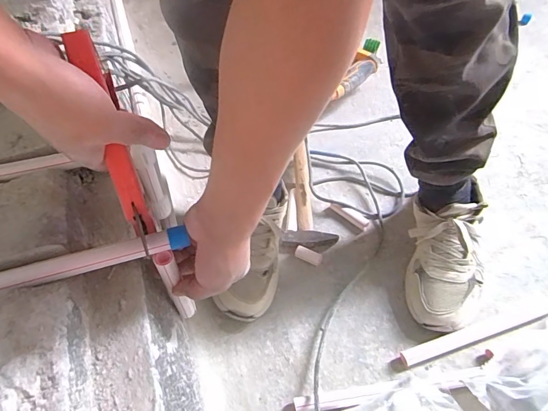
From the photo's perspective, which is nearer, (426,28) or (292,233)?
(426,28)

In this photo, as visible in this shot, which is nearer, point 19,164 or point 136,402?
point 136,402

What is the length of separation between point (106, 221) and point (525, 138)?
0.820 meters

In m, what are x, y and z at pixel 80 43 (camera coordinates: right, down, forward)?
(-0.145, -0.121, 0.290)

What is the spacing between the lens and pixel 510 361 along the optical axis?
51.8 cm

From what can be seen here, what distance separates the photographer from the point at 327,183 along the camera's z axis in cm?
77.9

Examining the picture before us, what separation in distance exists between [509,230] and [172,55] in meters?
0.963

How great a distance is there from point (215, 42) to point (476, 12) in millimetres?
268

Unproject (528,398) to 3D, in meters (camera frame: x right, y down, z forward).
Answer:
(0.302, 0.228, 0.459)

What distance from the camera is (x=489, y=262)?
645 mm

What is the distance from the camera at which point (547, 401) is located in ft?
1.454

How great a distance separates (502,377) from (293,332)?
281mm

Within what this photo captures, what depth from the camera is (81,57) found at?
0.291m

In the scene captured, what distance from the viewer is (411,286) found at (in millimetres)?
602

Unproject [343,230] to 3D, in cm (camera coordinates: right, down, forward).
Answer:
(12.7, 4.6, 71.0)

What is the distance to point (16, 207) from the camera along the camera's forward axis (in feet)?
1.296

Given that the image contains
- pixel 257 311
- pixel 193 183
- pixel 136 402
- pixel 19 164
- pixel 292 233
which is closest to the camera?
pixel 136 402

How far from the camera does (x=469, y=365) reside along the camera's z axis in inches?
21.30

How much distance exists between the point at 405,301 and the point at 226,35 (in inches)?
19.79

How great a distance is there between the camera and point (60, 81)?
0.264 metres

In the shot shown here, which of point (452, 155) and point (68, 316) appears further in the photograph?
point (452, 155)

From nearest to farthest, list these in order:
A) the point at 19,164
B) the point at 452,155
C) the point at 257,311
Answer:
1. the point at 19,164
2. the point at 452,155
3. the point at 257,311

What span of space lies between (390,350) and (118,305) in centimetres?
39.1
